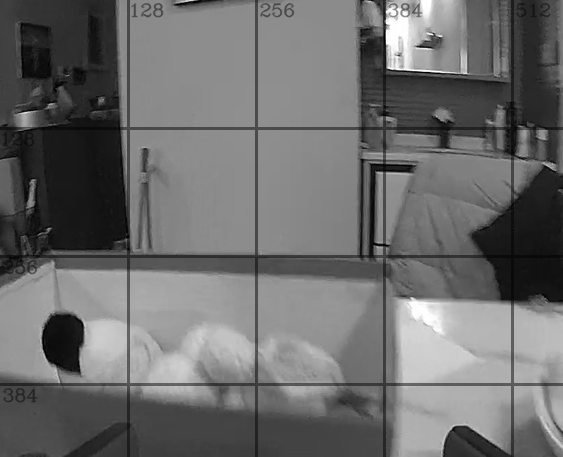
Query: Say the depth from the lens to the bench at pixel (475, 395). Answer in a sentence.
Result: The depth of the bench at pixel (475, 395) is 0.39 metres.
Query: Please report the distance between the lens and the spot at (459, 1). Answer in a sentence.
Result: The spot at (459, 1) appears at a camera distance of 2.30 metres.
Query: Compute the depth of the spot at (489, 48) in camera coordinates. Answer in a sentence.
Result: From the lens, the spot at (489, 48) is about 2.32 metres away.
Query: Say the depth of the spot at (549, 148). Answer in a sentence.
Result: The image puts the spot at (549, 148) at a depth of 2.01 metres.
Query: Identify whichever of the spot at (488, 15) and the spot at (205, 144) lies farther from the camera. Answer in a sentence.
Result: Comparing the spot at (205, 144) and the spot at (488, 15), the more distant object is the spot at (488, 15).
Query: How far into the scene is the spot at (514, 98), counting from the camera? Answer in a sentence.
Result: The image puts the spot at (514, 98) at a depth of 2.33 metres.
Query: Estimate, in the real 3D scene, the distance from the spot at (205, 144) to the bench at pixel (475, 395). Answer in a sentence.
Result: Measured in 3D, the distance from the spot at (205, 144) to the bench at pixel (475, 395) is 1.68 metres.
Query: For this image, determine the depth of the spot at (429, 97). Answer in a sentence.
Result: The distance between the lens and the spot at (429, 97) is 2.40 metres.
